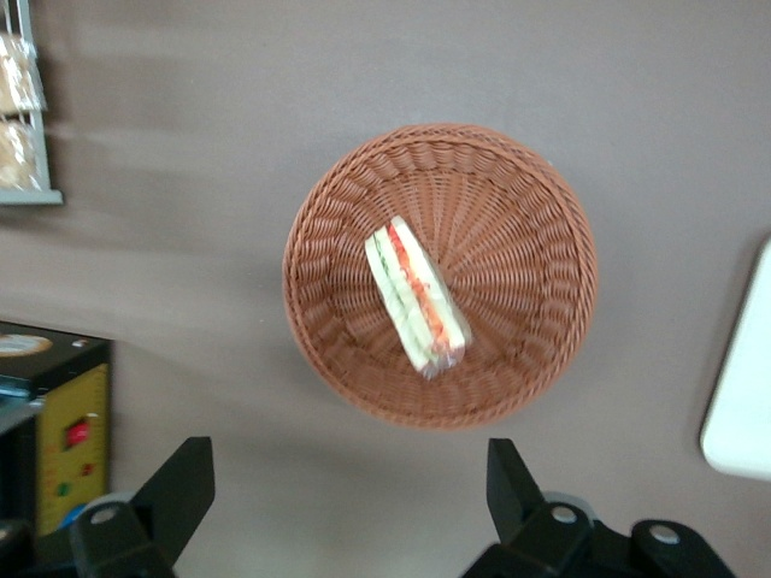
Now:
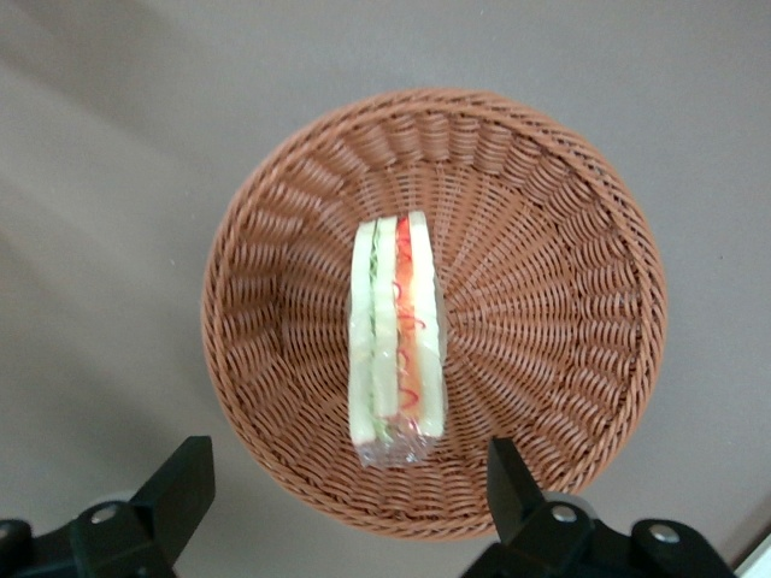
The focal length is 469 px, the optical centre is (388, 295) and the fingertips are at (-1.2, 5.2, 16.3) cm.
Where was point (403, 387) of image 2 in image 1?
[431, 326]
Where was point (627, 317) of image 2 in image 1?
[571, 259]
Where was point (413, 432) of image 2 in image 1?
[448, 348]
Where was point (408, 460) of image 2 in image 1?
[451, 364]
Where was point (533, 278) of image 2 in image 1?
[507, 239]
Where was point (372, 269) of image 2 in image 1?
[384, 266]
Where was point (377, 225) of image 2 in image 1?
[375, 237]
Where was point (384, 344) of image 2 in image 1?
[410, 307]
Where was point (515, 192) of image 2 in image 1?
[486, 181]
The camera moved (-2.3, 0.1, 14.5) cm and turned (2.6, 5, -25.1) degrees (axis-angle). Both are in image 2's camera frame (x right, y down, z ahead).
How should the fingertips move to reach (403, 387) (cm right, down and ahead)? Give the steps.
Match in image 1: (431, 326)
Lens distortion: small
Without the rotation = (431, 326) rotated by (-2.6, -5, 25.1) degrees = (370, 353)
Shift in y = 353 - 387 = -34 px
Pixels from centre = 353 - 295 = 58 px
Depth = (focal length × move down - pixels from centre × move ahead) / shift = (469 × 0.1 - 58 × 14.5) / (-34) = (46.9 - 841) / (-34) = -794.1 / (-34) = 23.4 cm
Right of the camera = (x - centre x) × depth / focal length = (403 - 388) × 23.4 / 469 = 0.7 cm
Down from the camera = (y - centre y) × depth / focal length = (387 - 295) × 23.4 / 469 = 4.6 cm
From the fingertips = (right, down, depth) - fingertips = (0.7, 4.6, 23.4) - (-1.2, 5.2, 16.3) = (1.9, -0.6, 7.1) cm
Would the fingertips close on that exact spot? no
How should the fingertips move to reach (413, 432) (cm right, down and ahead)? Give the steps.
Match in image 1: (448, 348)
Lens distortion: small
Without the rotation = (448, 348) rotated by (-2.6, -5, 25.1) degrees = (376, 380)
Shift in y = 380 - 432 = -52 px
Pixels from centre = 380 - 295 = 85 px
Depth = (focal length × move down - pixels from centre × move ahead) / shift = (469 × 0.1 - 85 × 14.5) / (-52) = (46.9 - 1232.5) / (-52) = -1185.6 / (-52) = 22.8 cm
Right of the camera = (x - centre x) × depth / focal length = (413 - 388) × 22.8 / 469 = 1.2 cm
Down from the camera = (y - centre y) × depth / focal length = (432 - 295) × 22.8 / 469 = 6.7 cm
From the fingertips = (right, down, depth) - fingertips = (1.2, 6.7, 22.8) - (-1.2, 5.2, 16.3) = (2.4, 1.5, 6.5) cm
Would the fingertips close on that exact spot? no
